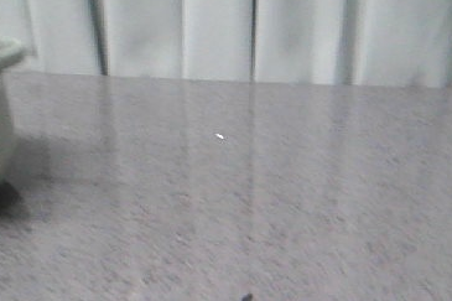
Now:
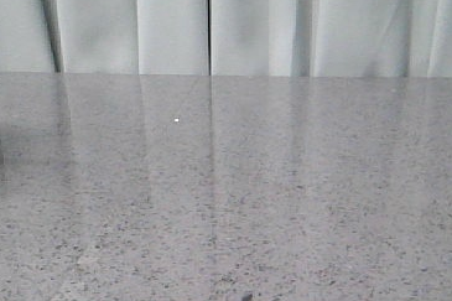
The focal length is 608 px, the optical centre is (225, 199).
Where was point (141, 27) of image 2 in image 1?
[187, 33]
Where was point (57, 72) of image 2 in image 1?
[104, 75]
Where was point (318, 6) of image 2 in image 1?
[364, 16]
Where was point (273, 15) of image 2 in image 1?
[317, 23]
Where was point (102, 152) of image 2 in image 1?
[148, 172]
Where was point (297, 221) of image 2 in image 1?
[336, 259]
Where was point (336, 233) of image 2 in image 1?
[374, 275]
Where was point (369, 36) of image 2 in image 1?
[415, 46]
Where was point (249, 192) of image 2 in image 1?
[290, 224]
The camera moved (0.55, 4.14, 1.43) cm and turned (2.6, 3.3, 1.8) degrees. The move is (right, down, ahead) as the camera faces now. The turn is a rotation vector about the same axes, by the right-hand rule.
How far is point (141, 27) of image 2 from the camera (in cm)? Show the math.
Same point in image 1: (187, 33)
Lens distortion: small
Without the rotation = (187, 33) rotated by (-2.6, -3.3, -1.8) degrees = (148, 63)
Shift in y = 63 - 27 = 36 px
Pixels from centre = 63 - 199 = -136 px
Depth = (focal length * move down - pixels from centre * move ahead) / shift = (608 * 4.14 - (-136) * 1.43) / 36 = (2517.12 - (-194.48)) / 36 = 2711.6 / 36 = 75.3 cm
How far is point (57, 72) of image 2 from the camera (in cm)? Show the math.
Same point in image 1: (104, 75)
Lens distortion: small
Without the rotation = (104, 75) rotated by (-2.6, -3.3, -1.8) degrees = (65, 106)
Shift in y = 106 - 72 = 34 px
Pixels from centre = 106 - 199 = -93 px
Depth = (focal length * move down - pixels from centre * move ahead) / shift = (608 * 4.14 - (-93) * 1.43) / 34 = (2517.12 - (-132.99)) / 34 = 2650.11 / 34 = 77.9 cm
